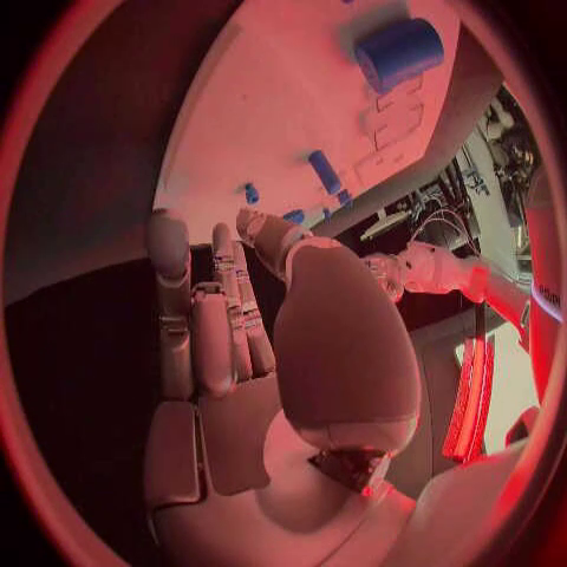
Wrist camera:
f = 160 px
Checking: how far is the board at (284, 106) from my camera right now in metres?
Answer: 0.090 meters
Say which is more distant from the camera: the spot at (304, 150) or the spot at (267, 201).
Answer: the spot at (267, 201)
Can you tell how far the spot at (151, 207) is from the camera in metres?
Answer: 0.114 meters
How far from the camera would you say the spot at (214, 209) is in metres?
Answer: 0.169 meters
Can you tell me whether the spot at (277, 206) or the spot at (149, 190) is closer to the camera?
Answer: the spot at (149, 190)
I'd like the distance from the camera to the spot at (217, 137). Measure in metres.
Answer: 0.092 meters
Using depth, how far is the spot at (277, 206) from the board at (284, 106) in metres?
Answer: 0.146 meters
